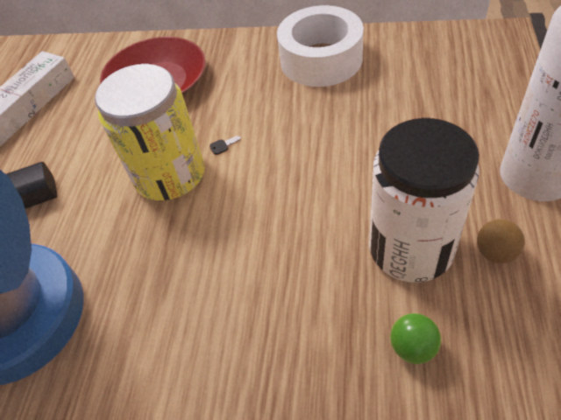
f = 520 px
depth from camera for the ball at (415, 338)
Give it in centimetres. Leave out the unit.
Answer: 43.4
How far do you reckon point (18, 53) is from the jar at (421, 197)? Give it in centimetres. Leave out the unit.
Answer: 70.4
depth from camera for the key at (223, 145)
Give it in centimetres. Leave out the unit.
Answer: 64.6
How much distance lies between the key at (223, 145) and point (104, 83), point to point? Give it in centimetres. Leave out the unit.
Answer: 16.3
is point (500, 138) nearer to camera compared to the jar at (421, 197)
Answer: no
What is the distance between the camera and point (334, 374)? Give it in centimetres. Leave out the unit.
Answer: 46.4
